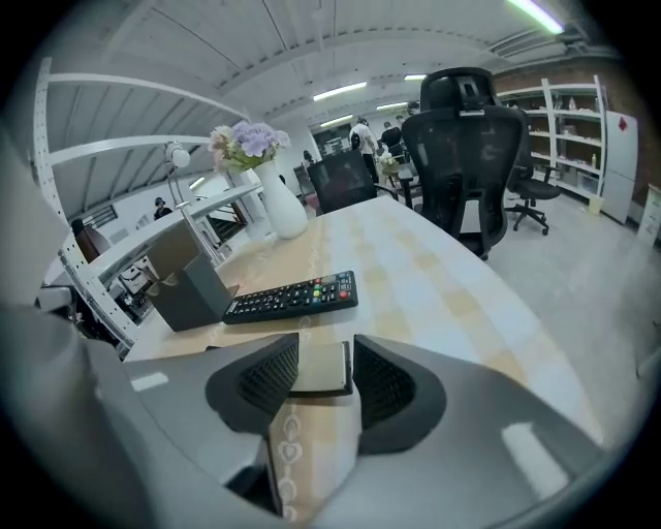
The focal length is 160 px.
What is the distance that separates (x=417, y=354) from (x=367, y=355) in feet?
0.104

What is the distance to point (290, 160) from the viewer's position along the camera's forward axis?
4.531 meters

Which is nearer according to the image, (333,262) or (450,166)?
(333,262)

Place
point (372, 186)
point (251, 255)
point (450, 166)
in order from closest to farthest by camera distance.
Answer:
point (251, 255)
point (450, 166)
point (372, 186)

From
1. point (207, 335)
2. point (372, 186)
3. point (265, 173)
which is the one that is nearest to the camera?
point (207, 335)

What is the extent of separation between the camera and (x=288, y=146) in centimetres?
30.5

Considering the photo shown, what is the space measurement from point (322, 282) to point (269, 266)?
18.7cm

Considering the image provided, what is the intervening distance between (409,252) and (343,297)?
118 mm

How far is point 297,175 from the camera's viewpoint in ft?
15.542

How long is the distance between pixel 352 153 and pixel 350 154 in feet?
0.064

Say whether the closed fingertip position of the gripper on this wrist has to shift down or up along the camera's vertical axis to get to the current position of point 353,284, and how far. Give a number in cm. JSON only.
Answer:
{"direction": "up", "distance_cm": 2.6}

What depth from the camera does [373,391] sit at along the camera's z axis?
77 mm

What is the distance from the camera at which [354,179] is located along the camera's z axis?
1189mm

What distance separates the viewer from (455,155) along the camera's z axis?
44.4 cm

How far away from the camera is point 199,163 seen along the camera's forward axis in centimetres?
103.5

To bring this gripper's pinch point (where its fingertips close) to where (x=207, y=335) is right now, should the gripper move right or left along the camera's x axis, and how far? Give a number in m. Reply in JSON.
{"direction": "left", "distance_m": 0.188}

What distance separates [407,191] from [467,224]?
1.372 ft

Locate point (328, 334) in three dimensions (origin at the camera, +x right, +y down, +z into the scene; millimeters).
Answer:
(1, 74, 146)

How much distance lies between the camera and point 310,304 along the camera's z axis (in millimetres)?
163

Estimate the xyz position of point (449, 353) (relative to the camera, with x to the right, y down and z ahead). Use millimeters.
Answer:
(92, 71, 89)

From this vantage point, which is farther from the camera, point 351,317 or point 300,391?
point 351,317

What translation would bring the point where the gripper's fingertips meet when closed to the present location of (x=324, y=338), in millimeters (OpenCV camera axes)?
(4, 24, 37)

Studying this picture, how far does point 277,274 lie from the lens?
28.3 cm

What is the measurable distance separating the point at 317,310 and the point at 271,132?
1.229 feet

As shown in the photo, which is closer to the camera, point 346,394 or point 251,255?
point 346,394

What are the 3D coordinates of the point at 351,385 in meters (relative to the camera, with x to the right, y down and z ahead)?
(0.017, 0.087, 0.090)

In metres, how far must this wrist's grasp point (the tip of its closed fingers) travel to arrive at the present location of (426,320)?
0.094
